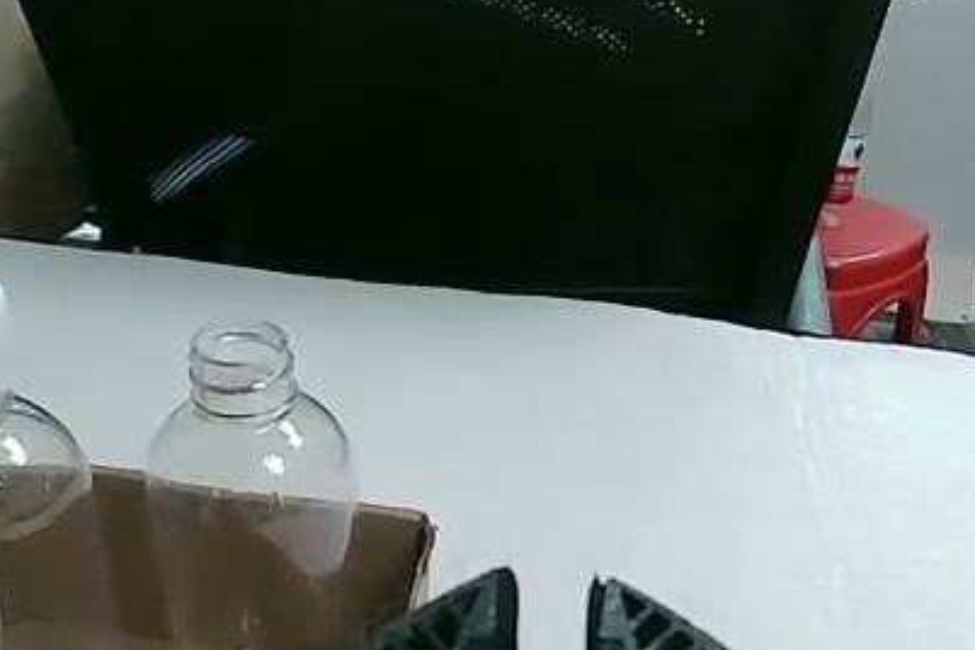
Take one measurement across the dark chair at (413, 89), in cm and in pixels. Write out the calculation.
True span ≈ 45.2 cm
Edge pixels: (56, 89), (859, 89)
Span in pixels = 859 - 56 = 803 px
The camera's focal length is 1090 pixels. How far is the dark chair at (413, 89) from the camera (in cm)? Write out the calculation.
Distance = focal length · true span / span in pixels = 1090 · 45.2 / 803 = 61.4 cm
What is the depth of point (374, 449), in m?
0.391
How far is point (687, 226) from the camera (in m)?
0.641
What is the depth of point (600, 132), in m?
0.605
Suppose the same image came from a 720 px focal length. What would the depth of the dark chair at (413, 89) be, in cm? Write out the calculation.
Distance = focal length · true span / span in pixels = 720 · 45.2 / 803 = 40.5 cm
